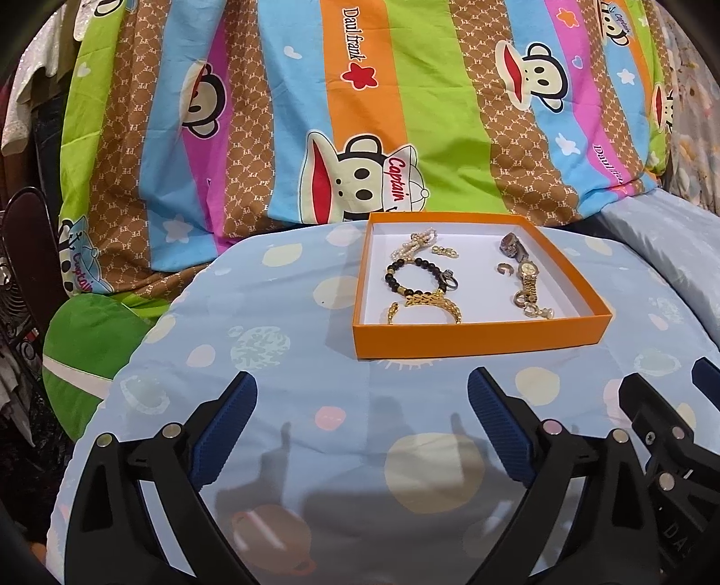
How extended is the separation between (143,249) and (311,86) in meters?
0.42

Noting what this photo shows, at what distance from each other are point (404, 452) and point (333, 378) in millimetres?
71

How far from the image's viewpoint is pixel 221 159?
0.47 m

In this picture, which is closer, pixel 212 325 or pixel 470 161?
pixel 212 325

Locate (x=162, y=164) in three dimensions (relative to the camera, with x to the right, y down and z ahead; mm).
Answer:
(-356, -230, 365)

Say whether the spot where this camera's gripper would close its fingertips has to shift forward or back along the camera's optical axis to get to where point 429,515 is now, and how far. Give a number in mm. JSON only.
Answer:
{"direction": "back", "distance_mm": 29}

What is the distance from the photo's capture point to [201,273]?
1.062ft

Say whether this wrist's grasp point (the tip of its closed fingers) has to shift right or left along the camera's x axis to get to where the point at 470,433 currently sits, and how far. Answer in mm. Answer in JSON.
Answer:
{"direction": "right", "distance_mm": 64}

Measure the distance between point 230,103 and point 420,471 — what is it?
679mm

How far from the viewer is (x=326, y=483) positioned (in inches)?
4.83

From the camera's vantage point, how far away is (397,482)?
0.393 ft

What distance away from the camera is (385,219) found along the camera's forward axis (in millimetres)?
340

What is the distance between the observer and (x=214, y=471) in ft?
0.20

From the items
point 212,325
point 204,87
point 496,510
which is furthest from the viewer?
point 204,87

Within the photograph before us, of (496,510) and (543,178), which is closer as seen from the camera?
(496,510)

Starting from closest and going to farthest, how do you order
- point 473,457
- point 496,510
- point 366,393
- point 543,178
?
point 496,510 < point 473,457 < point 366,393 < point 543,178

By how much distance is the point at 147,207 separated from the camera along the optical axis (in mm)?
385

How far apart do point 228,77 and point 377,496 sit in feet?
2.35

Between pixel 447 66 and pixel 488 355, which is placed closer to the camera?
pixel 488 355

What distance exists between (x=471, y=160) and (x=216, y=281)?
44.4cm

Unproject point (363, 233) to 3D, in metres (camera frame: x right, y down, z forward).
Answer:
(0.005, -0.076, 0.353)

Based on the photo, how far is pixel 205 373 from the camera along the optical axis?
190 mm

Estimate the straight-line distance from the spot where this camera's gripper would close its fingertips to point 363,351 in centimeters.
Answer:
5.6

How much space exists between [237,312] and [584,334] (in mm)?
306

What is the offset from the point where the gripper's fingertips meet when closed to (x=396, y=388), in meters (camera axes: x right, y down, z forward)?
(0.024, 0.027, 0.039)

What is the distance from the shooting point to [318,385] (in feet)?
0.58

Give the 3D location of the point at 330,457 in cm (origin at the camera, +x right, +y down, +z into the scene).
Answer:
(-1.6, 9.3, 13.5)
